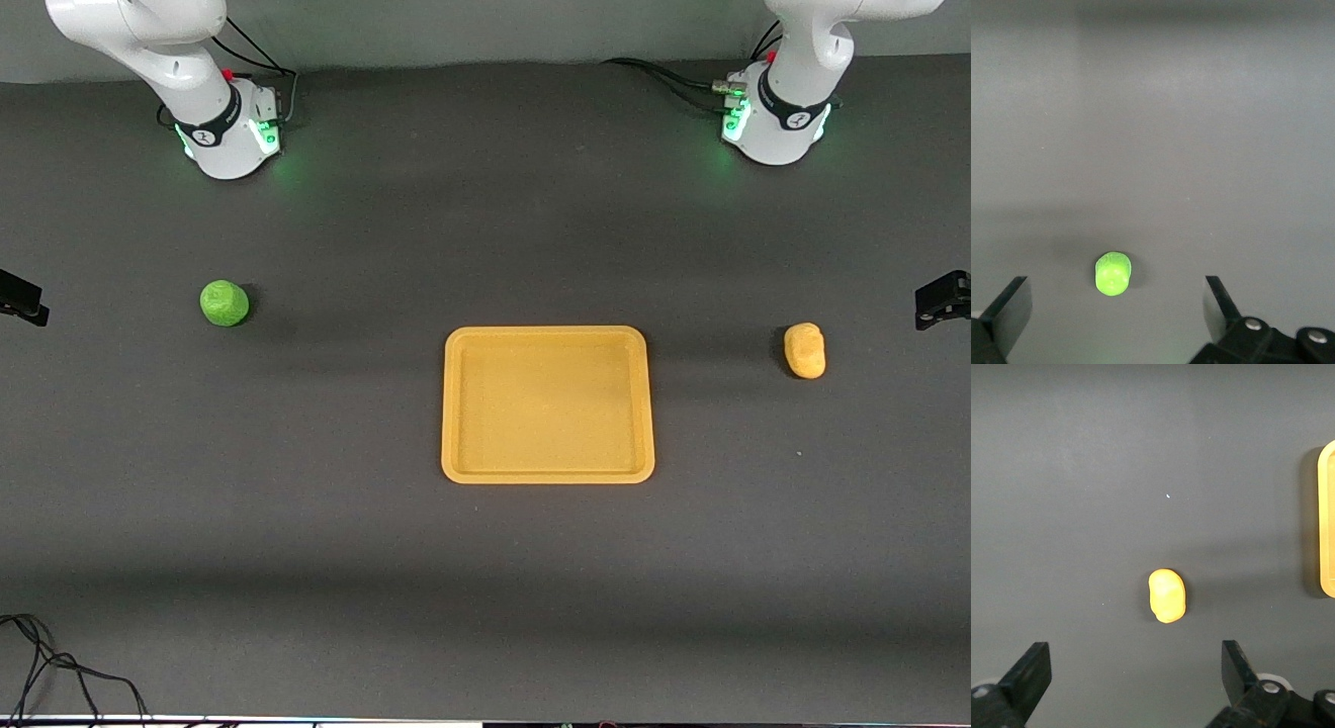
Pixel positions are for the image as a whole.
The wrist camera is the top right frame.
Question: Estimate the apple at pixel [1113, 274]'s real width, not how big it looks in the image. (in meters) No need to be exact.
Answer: 0.07 meters

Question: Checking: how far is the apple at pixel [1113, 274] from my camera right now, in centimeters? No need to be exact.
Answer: 54 centimeters

